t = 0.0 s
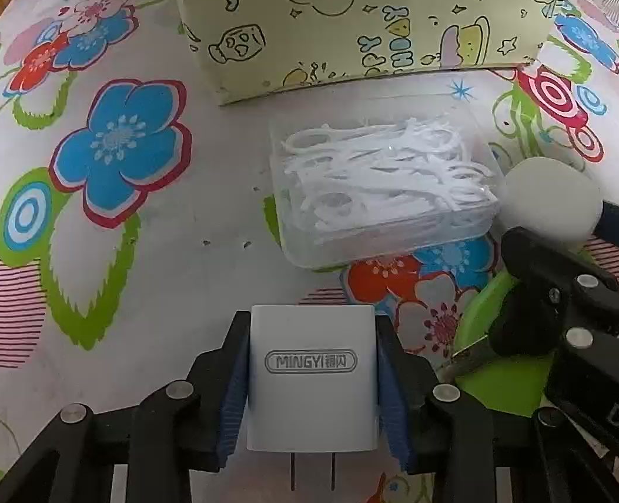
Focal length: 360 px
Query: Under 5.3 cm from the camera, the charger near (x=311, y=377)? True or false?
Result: false
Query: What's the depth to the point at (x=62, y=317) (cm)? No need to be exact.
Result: 13 cm
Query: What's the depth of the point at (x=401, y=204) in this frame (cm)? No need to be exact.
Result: 13 cm
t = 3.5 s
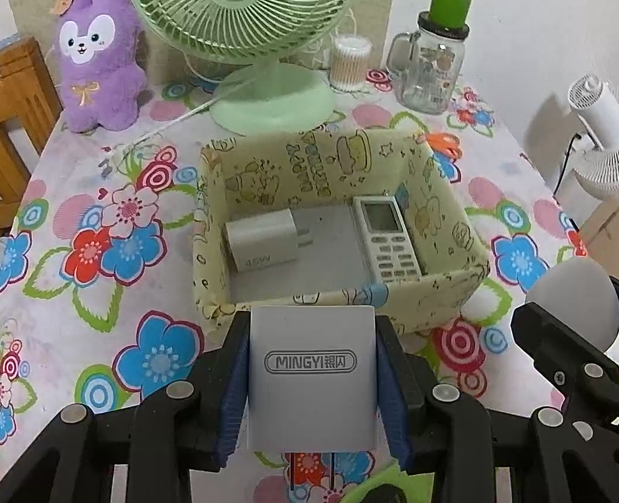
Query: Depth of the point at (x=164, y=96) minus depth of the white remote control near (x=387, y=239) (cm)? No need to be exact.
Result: 16 cm
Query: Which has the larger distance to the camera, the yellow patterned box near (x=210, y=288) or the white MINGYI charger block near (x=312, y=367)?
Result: the yellow patterned box
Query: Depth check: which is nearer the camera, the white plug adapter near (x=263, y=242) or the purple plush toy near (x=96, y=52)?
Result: the white plug adapter
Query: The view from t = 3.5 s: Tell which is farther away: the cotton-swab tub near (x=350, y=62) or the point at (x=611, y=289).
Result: the cotton-swab tub near (x=350, y=62)
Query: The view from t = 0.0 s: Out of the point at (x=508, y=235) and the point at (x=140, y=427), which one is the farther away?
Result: the point at (x=508, y=235)
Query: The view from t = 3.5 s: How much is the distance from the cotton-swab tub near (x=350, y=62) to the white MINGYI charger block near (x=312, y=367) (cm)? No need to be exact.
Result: 48 cm
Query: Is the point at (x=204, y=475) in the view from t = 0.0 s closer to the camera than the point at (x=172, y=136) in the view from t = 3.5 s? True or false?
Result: true
